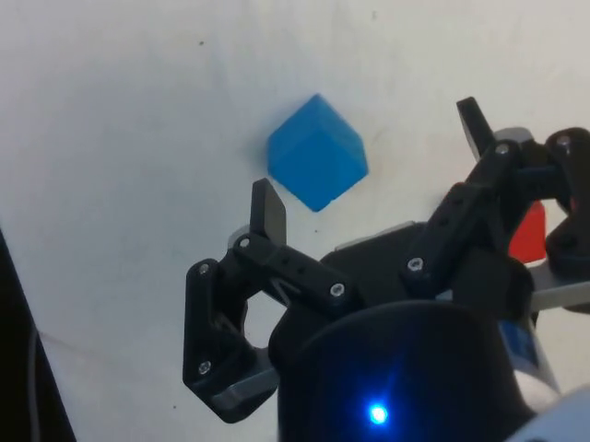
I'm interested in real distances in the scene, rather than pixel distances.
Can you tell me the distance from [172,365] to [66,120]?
0.909ft

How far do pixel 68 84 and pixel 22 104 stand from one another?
40 millimetres

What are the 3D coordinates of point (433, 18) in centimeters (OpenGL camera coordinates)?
(8.8, 13.6, -36.2)

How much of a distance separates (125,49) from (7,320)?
304 mm

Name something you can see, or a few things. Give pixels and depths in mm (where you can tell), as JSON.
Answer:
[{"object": "blue cube", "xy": [316, 164], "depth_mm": 370}, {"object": "red cube", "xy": [526, 230]}]

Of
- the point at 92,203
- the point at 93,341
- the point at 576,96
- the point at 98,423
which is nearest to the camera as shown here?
the point at 576,96

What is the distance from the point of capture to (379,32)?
36.7 cm

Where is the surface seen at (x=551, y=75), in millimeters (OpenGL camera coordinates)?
(173, 106, -385)

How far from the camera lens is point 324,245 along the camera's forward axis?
0.476m

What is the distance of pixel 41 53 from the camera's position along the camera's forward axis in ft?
1.238

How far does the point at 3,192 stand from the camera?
445 mm

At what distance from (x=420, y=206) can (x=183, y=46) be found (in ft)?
0.712

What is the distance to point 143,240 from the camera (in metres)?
0.475

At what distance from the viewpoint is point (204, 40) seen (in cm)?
37.1

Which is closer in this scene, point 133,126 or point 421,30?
point 421,30

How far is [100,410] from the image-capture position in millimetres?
621

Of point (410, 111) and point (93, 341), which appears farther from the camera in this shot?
point (93, 341)

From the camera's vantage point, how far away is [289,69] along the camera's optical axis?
1.256ft
